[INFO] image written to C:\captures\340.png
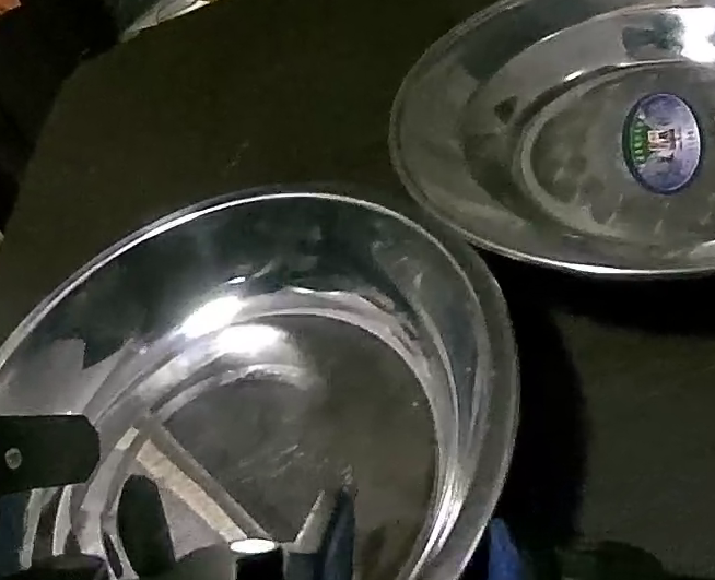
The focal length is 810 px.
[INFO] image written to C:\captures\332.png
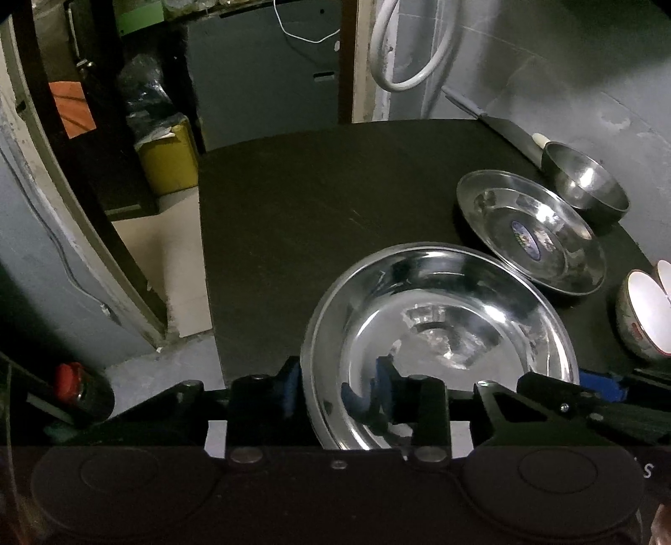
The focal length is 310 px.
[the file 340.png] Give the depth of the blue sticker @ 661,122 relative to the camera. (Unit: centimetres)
22 cm

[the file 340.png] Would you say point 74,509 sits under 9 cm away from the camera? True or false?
false

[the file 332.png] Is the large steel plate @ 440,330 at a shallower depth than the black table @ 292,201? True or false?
true

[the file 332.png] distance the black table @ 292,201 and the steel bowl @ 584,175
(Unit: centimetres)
35 cm

